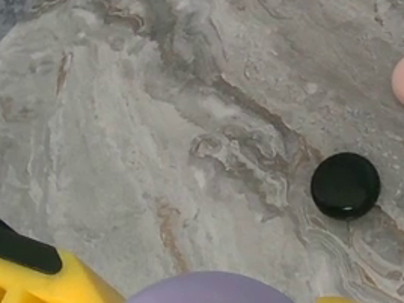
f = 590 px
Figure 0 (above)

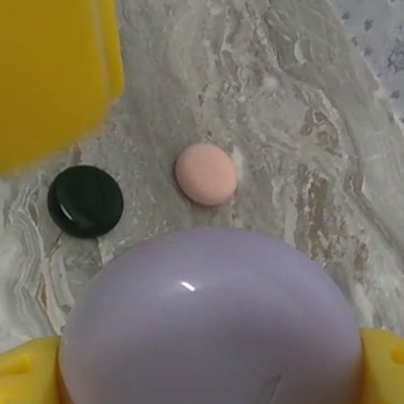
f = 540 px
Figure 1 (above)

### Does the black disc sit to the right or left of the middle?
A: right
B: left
B: left

